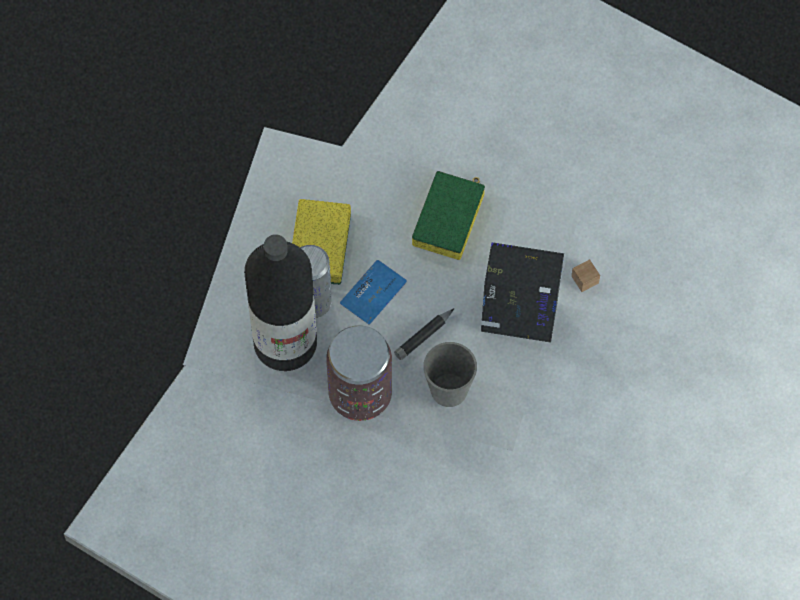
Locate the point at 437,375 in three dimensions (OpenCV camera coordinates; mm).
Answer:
(51, 103, 3486)

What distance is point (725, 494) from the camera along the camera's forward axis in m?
3.427

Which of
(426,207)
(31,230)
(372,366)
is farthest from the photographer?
(31,230)

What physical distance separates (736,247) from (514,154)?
0.342 m

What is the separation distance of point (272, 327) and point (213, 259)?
935 millimetres

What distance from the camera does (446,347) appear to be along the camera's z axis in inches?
135.21

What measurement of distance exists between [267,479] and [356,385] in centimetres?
19.4

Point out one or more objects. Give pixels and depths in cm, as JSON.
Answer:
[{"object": "jar", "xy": [359, 373], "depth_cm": 334.7}, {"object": "cube", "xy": [585, 275], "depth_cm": 352.9}]

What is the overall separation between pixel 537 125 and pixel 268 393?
1.841ft

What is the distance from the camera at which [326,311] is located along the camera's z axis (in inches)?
138.90

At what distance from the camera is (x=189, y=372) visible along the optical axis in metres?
3.500

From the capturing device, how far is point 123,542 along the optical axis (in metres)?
3.399

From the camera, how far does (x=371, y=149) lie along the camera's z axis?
3.642 meters

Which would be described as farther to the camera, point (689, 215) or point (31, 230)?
point (31, 230)

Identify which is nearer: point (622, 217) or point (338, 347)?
point (338, 347)

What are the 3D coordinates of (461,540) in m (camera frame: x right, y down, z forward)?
(0.082, 0.321, 3.401)

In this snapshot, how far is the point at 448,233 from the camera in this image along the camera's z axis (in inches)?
139.96

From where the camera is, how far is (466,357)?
3439mm
